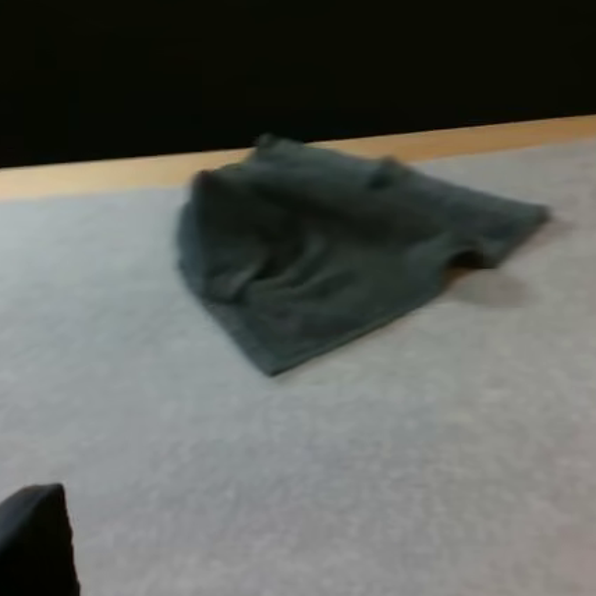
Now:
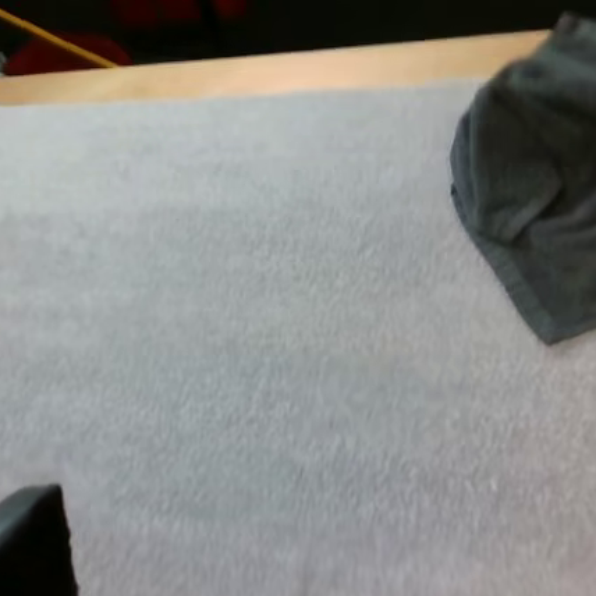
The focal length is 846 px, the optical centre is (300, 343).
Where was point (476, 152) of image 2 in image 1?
[196, 227]
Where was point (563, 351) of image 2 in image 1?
[283, 380]
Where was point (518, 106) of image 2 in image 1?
[229, 189]
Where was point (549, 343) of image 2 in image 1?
[271, 374]
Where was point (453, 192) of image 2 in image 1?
[180, 266]
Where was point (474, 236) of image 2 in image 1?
[199, 298]
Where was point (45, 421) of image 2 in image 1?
out of view
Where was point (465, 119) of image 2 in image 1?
[185, 207]
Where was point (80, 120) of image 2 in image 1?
out of view
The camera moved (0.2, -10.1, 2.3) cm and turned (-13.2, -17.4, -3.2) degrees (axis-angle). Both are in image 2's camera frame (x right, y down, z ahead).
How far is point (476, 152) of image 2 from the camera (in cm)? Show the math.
Same point in image 1: (196, 227)
Lens distortion: small
With the camera's turn undone = (196, 227) rotated by (13.2, 17.4, 3.2) degrees = (471, 16)
Parallax in y = 16 − 152 = -136 px
Pixels from centre = 16 − 343 = -327 px
Depth = (focal length × move down − pixels from centre × move ahead) ÷ parallax = (846 × (-10.1) − (-327) × 2.3) ÷ (-136) = (-8544.6 − (-752.1)) ÷ (-136) = -7792.5 ÷ (-136) = 57.3 cm
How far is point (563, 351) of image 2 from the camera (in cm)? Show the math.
Same point in image 1: (283, 380)
Lens distortion: small
With the camera's turn undone = (283, 380) rotated by (13.2, 17.4, 3.2) degrees = (553, 186)
Parallax in y = 186 − 351 = -165 px
Pixels from centre = 186 − 343 = -157 px
Depth = (focal length × move down − pixels from centre × move ahead) ÷ parallax = (846 × (-10.1) − (-157) × 2.3) ÷ (-165) = (-8544.6 − (-361.1)) ÷ (-165) = -8183.5 ÷ (-165) = 49.6 cm
